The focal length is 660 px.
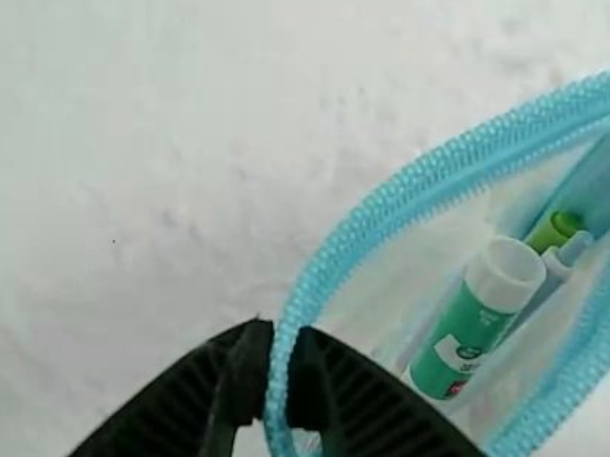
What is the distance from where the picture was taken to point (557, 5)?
33.0cm

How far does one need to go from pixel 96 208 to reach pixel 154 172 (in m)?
0.034

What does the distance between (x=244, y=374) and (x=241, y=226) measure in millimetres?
205

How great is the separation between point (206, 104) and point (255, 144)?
0.033m

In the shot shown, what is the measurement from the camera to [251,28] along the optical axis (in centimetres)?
34.3

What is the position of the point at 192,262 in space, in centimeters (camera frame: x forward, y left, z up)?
(32.1, 5.4, -1.7)

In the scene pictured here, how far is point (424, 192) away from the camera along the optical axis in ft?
0.461

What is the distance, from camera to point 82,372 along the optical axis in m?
0.315

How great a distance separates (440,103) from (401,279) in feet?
0.301

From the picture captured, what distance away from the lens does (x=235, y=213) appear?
32.4cm

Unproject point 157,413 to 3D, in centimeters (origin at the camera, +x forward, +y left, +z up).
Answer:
(10.3, 2.3, -2.9)

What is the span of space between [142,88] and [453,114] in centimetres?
15.7

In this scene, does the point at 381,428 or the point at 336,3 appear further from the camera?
the point at 336,3

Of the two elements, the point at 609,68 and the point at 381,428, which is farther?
the point at 609,68

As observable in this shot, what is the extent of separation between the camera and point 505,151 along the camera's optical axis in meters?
0.141

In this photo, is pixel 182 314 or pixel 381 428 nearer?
pixel 381 428

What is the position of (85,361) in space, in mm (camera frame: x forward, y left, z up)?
(316, 104, -63)

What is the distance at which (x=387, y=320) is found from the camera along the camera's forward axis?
295 millimetres

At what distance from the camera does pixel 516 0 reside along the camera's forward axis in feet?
1.092

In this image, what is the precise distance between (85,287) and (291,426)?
0.222 meters

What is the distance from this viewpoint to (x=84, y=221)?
0.330m
